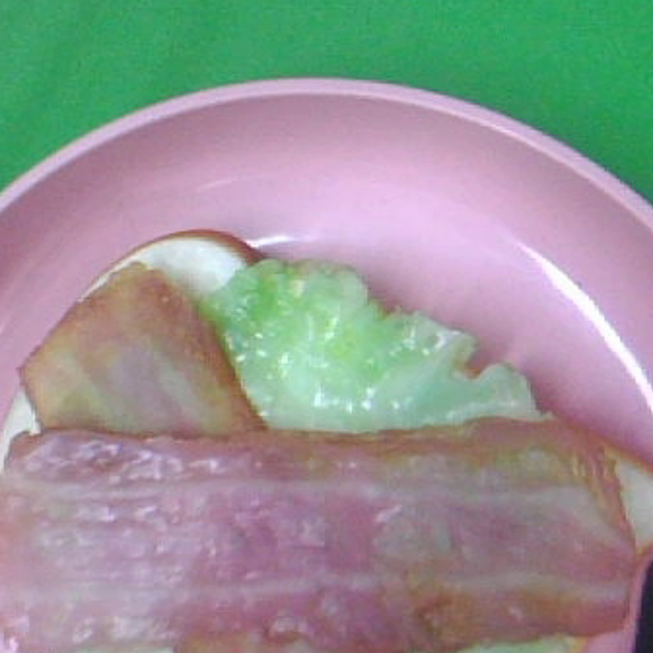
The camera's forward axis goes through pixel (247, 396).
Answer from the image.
Give the bacon strip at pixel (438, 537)'s location relative to the fingertip point as (x, y, z) in metres; axes follow the camera with x right, y forward, z up.
=> (0.037, 0.071, 0.003)
